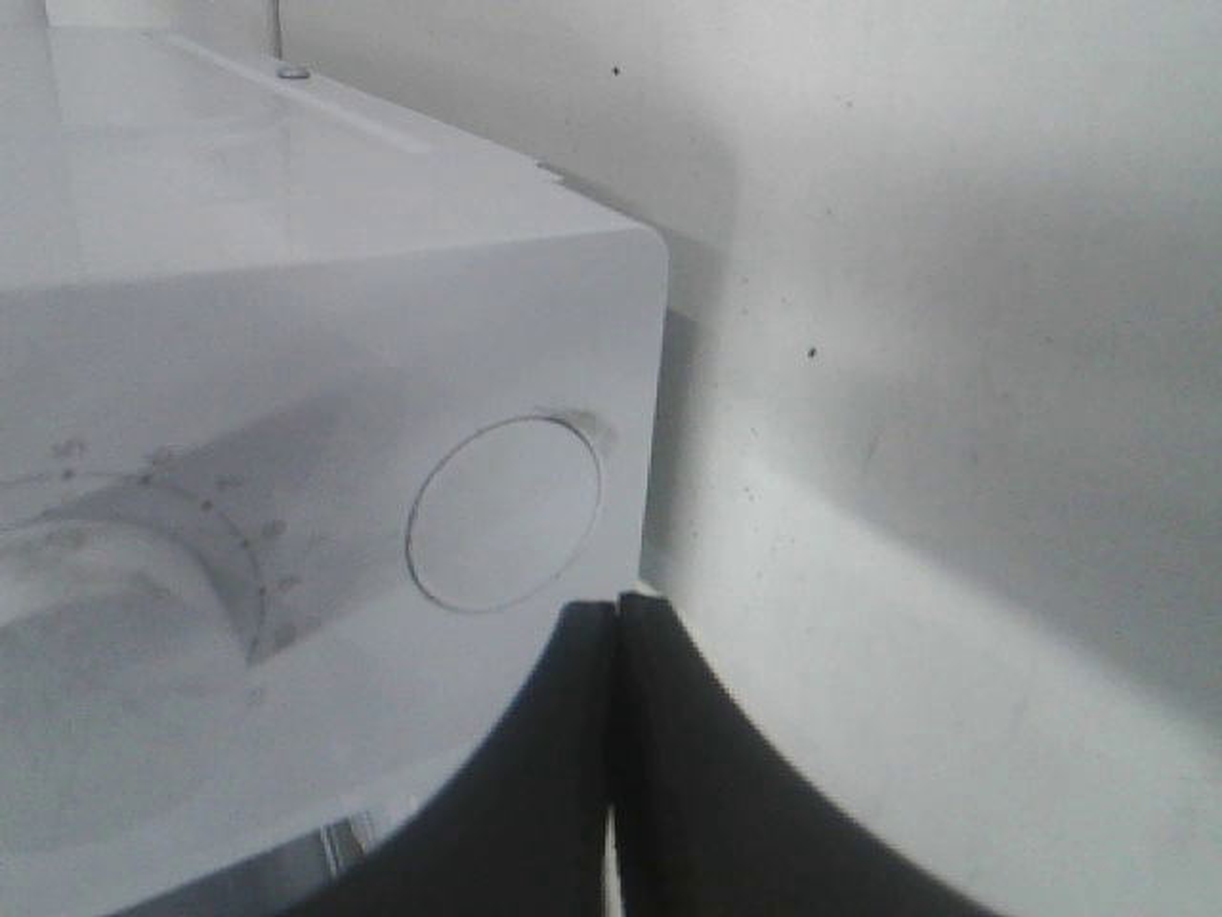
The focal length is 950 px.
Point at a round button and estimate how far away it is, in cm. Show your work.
Location: (503, 516)
Edge pixels: (426, 592), (581, 437)
Size in pixels = √((581 - 426)² + (592 - 437)²) = 219 px
Actual size ≈ 3.4 cm
Depth = focal length × actual size / size in pixels = 950 × 3.4 / 219 = 14.7 cm
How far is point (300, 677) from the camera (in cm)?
14.2
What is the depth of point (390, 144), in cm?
18.6
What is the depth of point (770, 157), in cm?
15.2
